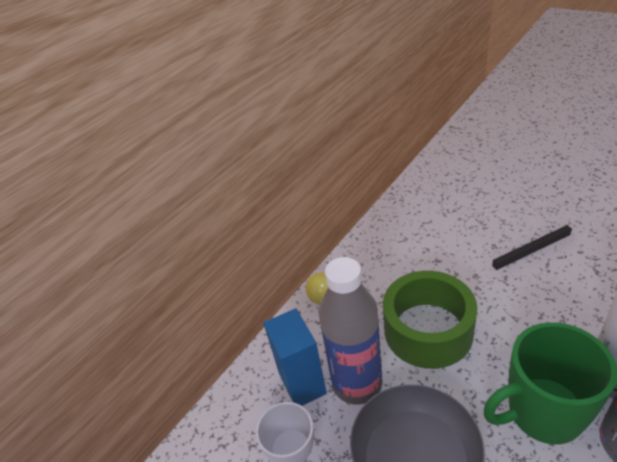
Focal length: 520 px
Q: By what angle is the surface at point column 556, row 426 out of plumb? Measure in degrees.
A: 5
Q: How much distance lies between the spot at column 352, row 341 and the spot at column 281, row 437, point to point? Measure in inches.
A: 5.4
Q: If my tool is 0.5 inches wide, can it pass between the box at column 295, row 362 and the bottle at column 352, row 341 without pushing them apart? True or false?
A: false
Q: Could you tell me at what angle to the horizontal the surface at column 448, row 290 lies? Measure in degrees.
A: 89
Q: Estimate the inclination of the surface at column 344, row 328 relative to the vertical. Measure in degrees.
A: 21
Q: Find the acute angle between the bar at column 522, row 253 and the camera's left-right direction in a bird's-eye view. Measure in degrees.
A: 25
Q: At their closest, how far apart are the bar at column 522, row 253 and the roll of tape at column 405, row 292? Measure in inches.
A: 3.1
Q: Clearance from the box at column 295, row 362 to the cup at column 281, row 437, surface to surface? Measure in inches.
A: 0.6
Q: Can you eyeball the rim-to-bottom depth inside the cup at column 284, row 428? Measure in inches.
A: 1.5
